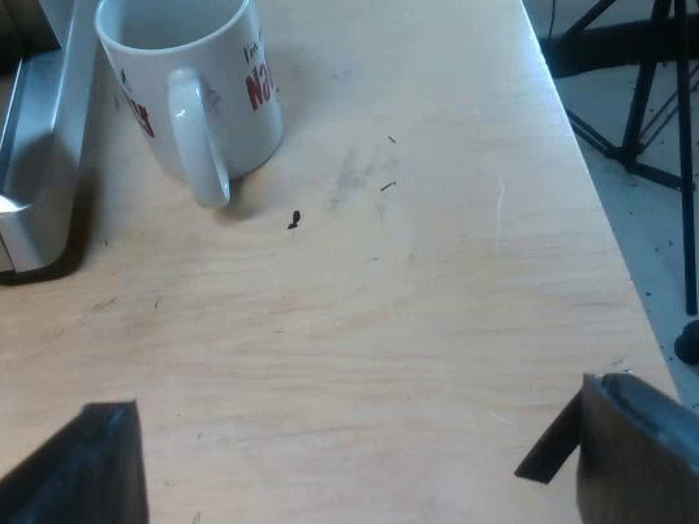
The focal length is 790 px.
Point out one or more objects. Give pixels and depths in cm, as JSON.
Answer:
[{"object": "black tripod", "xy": [682, 65], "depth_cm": 116.6}, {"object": "white mug", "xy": [190, 73], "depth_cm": 39.2}]

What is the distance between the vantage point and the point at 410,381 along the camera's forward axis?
14.45 inches

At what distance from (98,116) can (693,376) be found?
0.966 metres

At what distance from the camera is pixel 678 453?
3.42 inches

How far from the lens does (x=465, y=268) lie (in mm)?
402

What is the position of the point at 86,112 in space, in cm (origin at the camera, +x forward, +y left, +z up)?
(47.4, 15.6, 8.9)

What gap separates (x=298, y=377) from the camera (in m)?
0.375

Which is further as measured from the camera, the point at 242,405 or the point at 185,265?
the point at 185,265

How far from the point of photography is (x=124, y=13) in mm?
425

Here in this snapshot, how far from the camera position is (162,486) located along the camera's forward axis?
34.9 cm

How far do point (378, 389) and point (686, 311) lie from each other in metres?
0.995

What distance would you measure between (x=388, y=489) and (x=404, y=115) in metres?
0.230

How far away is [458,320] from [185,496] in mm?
149

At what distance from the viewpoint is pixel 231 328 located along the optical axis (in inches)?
15.59

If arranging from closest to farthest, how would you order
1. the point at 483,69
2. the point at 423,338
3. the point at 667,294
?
the point at 423,338, the point at 483,69, the point at 667,294

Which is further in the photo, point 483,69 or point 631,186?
point 631,186

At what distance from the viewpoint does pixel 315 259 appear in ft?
1.366

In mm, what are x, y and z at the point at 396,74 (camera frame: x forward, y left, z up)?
(497, -29, 117)
